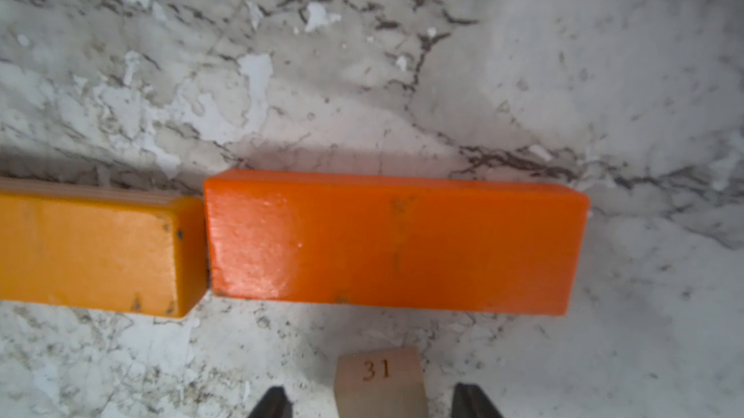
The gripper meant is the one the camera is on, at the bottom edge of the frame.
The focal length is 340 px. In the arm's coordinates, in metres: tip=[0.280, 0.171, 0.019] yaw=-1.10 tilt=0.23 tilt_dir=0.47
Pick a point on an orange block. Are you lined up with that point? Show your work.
Orange block: pixel (330, 238)
Where the gripper would land: (366, 409)
Error right in the image ≈ -0.009 m
Error up in the image ≈ 0.047 m
Image right, in the arm's axes = (cos(yaw), sin(yaw)) = (cos(-1.10), sin(-1.10)) = (0.454, -0.891)
Image up, in the arm's axes = (-sin(yaw), cos(yaw)) = (0.891, 0.454)
Move = error right · image right + error up · image up = -0.009 · (0.454, -0.891) + 0.047 · (0.891, 0.454) = (0.038, 0.029) m
Goal = tip + move = (0.280, 0.171) + (0.038, 0.029) = (0.318, 0.200) m
Distance to move = √(0.038² + 0.029²) = 0.048 m
Lined up (within 0.02 m)? 0.048 ≥ 0.02, so no
